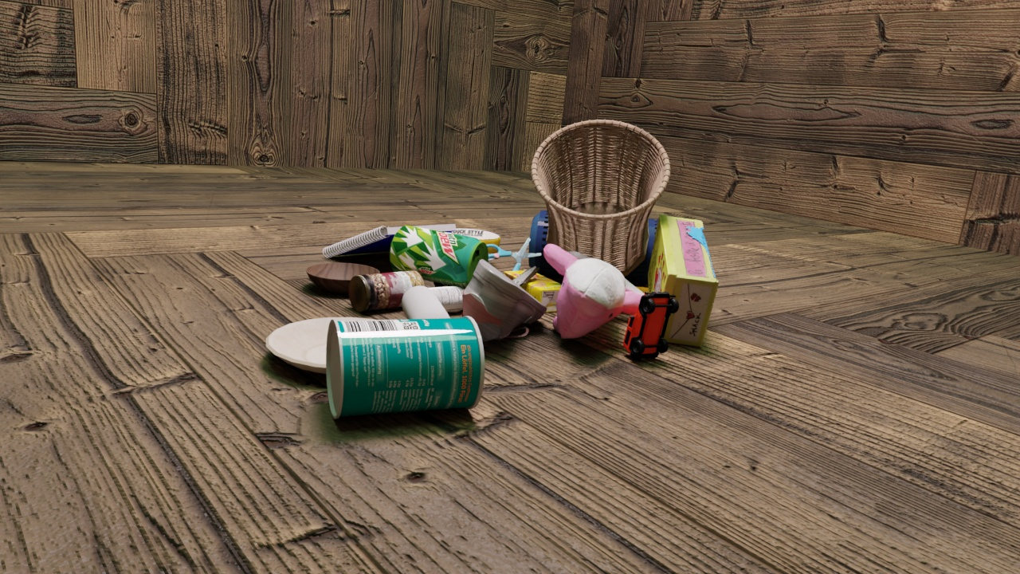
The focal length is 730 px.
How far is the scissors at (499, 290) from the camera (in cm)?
117.5
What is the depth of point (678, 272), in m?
1.10
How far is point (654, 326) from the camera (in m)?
0.97
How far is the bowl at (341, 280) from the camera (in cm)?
121.3
